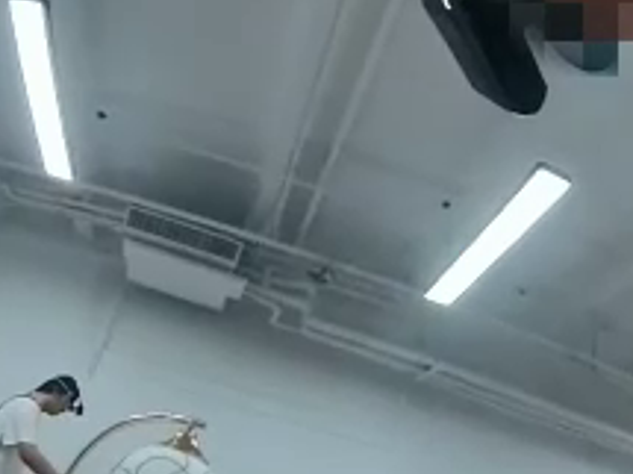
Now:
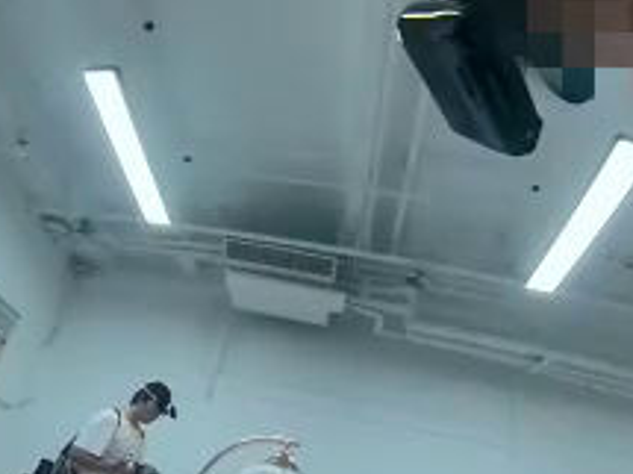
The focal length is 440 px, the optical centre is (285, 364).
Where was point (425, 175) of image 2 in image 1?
[342, 172]
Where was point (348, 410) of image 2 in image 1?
[235, 399]
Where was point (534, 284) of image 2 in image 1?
[432, 295]
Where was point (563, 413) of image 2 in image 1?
[444, 422]
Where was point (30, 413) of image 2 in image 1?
out of view
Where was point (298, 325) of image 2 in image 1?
[192, 306]
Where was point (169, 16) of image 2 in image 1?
out of view
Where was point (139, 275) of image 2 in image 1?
[30, 232]
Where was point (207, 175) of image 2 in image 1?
[120, 135]
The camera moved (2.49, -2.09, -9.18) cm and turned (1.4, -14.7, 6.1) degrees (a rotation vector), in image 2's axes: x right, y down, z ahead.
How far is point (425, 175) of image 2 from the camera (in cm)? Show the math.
Match in image 1: (342, 172)
Lens distortion: too large to triangulate
Estimated depth ≈ 288.8 cm
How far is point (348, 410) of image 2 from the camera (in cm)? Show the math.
Match in image 1: (235, 399)
Lens distortion: small
Without the rotation = (235, 399) rotated by (-1.4, 14.7, -6.1) degrees = (353, 409)
Disparity in x = 353 − 348 = 5 px, too small to triangulate
Estimated depth ≈ 358.9 cm
